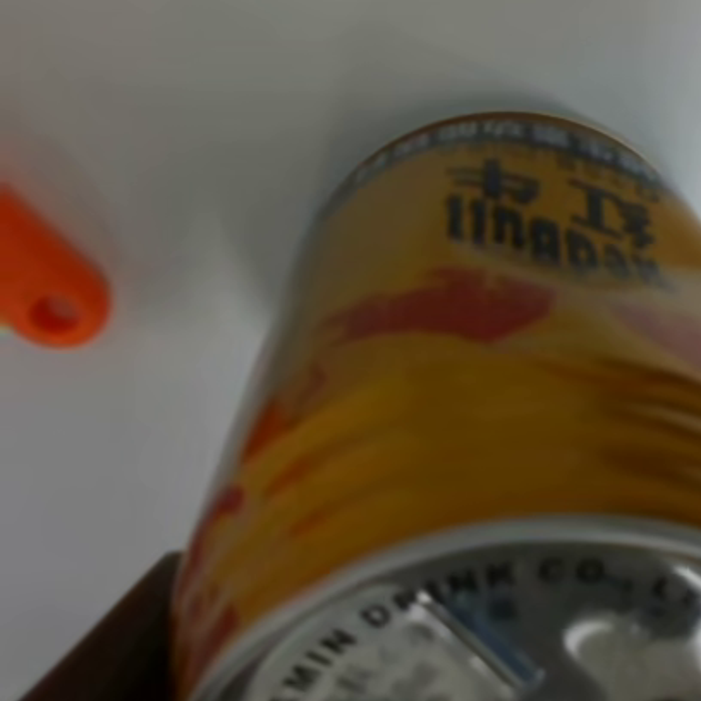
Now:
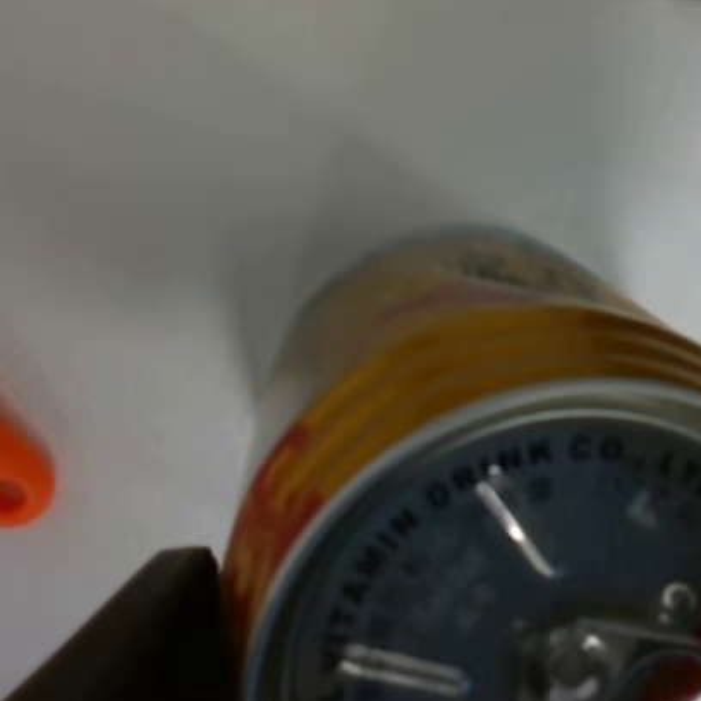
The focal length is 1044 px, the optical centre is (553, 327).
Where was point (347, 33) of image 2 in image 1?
out of view
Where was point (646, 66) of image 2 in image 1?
out of view
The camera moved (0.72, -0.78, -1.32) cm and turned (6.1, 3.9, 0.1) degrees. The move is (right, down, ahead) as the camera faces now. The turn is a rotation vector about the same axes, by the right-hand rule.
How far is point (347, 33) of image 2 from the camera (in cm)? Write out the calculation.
Same point in image 1: out of view, so can't triangulate
Estimated depth ≈ 14.9 cm
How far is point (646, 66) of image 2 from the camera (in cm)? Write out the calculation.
Same point in image 1: out of view, so can't triangulate
Estimated depth ≈ 15.6 cm
